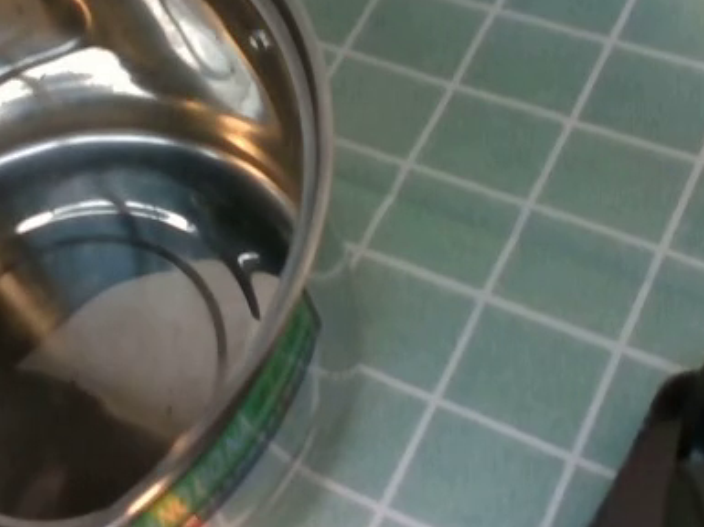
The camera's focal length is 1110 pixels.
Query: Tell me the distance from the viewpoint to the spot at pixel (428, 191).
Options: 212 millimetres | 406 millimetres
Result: 406 millimetres
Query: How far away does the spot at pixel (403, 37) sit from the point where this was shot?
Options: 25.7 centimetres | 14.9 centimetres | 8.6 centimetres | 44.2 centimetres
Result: 44.2 centimetres
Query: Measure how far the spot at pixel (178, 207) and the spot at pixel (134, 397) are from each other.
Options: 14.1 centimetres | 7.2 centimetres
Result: 7.2 centimetres
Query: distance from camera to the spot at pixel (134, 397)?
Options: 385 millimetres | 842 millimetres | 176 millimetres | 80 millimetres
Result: 385 millimetres
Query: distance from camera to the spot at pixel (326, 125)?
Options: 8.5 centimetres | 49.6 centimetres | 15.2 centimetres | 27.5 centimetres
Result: 27.5 centimetres
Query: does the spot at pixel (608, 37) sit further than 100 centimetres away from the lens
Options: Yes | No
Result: No
